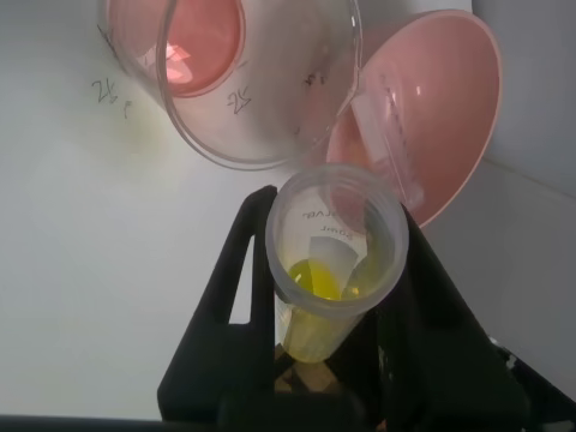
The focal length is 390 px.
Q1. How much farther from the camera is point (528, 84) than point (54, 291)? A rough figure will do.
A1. ~80 mm

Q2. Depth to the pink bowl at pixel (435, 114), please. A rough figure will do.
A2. ~298 mm

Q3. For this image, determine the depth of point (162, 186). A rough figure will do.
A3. ~250 mm

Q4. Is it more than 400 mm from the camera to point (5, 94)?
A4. nope

